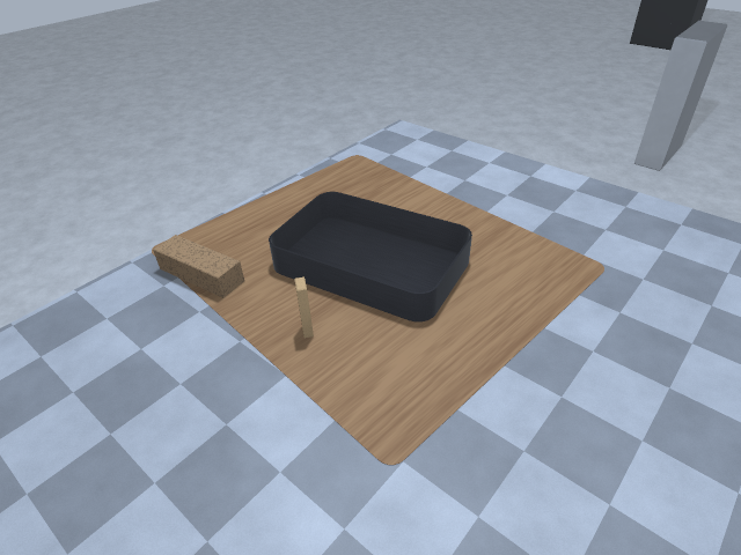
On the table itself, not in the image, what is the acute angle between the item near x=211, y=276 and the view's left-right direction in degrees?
32
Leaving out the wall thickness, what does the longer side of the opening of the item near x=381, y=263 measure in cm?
16.7
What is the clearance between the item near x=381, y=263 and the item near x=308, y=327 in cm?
4.3
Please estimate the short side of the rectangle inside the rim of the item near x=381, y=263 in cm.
10.7
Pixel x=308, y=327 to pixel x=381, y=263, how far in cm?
11.4
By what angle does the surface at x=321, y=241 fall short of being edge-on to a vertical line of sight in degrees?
90
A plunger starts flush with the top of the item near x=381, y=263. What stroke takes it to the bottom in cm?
3.0
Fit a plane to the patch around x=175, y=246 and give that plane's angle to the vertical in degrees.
90
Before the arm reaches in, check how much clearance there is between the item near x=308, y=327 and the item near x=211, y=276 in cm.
8.3
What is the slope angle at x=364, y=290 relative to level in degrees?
90
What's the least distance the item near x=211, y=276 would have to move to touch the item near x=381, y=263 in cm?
3.1
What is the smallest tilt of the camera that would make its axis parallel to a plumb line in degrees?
50
